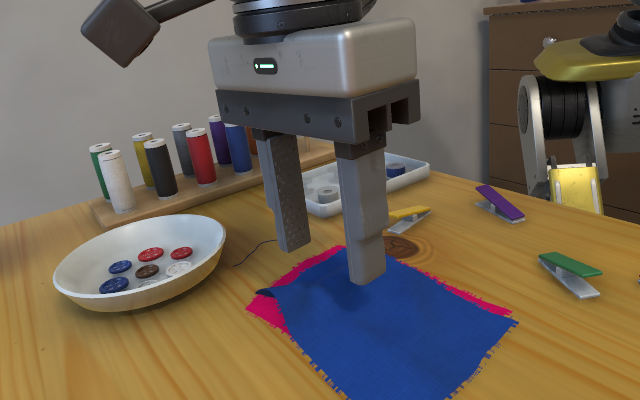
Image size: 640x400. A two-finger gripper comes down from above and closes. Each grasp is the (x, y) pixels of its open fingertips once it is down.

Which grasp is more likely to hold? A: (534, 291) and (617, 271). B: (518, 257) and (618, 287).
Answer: A

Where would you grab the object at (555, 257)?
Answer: [[518, 279], [610, 263]]

